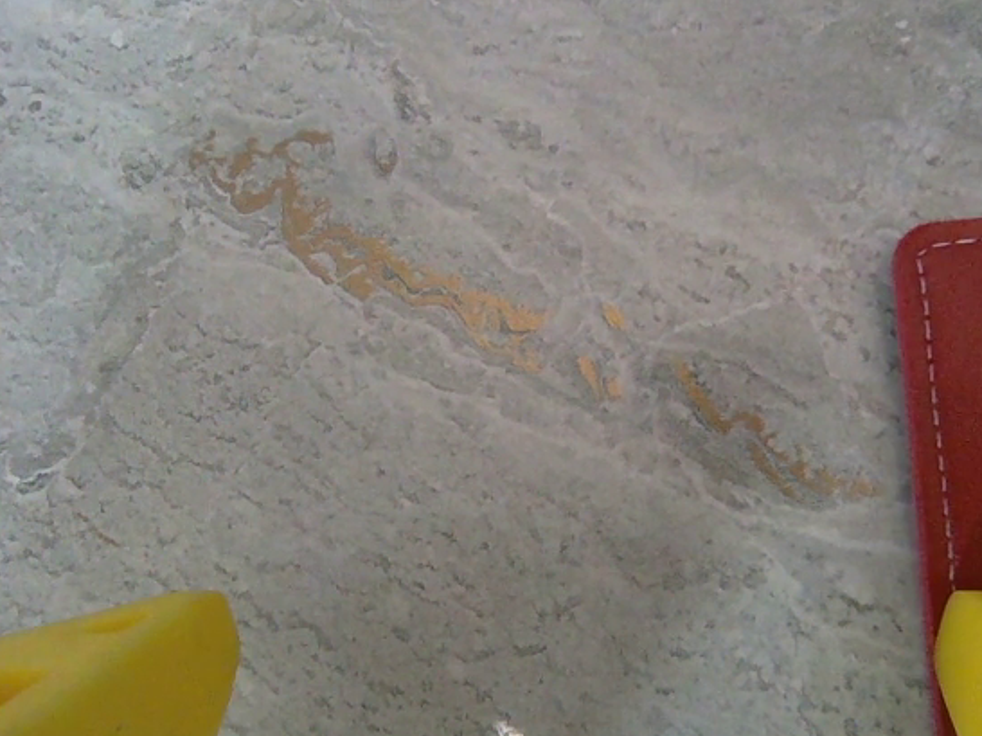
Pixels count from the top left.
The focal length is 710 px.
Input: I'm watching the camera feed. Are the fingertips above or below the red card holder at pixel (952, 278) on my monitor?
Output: In the image, the fingertips are below the red card holder at pixel (952, 278).
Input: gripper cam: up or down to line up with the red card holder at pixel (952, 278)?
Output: Camera frame says up.
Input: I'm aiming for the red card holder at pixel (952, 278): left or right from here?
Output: The red card holder at pixel (952, 278)? right.
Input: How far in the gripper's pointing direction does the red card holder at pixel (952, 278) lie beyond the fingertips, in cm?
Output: Looks like 2.4 cm.
